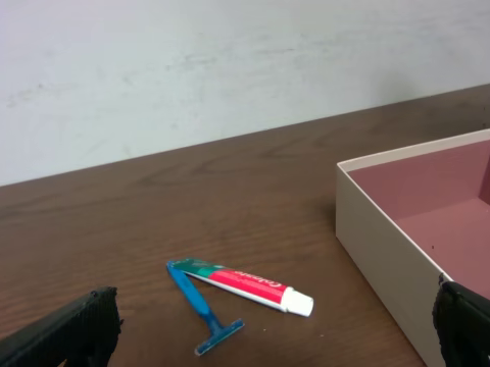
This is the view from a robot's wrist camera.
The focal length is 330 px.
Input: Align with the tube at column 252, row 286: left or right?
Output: left
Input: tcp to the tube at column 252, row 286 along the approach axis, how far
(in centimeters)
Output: 15.4
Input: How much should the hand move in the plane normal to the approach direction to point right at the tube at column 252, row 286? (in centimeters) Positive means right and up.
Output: -1.5, -14.0
